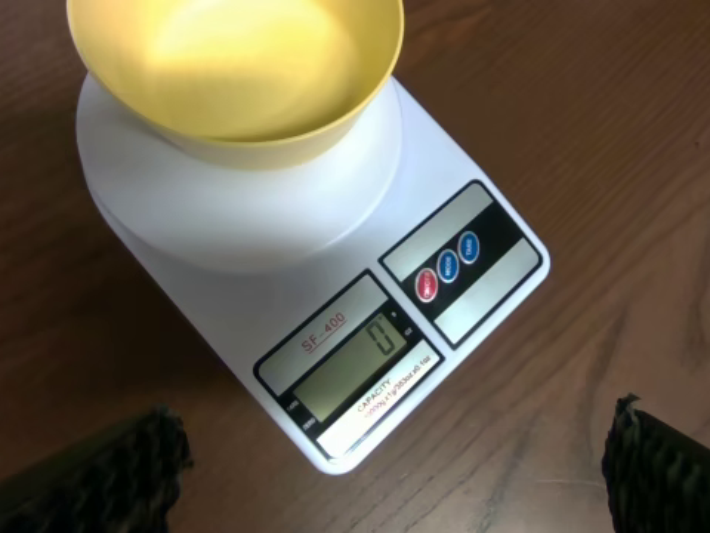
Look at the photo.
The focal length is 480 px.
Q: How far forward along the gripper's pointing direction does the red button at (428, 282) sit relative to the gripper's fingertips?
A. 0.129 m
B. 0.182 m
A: A.
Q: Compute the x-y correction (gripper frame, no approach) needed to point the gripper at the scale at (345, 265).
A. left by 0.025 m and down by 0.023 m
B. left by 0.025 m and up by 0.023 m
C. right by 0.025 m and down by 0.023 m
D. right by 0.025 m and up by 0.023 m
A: A.
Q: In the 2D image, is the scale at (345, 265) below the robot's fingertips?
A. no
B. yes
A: A.
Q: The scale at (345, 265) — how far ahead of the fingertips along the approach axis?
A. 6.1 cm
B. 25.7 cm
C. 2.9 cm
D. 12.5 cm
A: D.
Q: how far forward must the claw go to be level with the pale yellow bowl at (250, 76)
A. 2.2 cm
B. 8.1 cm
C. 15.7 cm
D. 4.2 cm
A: C.
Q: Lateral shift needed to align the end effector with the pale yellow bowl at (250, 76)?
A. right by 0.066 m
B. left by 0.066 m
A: B.
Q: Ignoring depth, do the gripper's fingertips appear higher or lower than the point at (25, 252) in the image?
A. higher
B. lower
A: B.
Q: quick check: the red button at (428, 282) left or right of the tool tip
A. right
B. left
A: A.
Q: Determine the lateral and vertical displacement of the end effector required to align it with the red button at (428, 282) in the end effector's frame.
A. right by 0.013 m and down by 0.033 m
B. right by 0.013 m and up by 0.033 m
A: A.
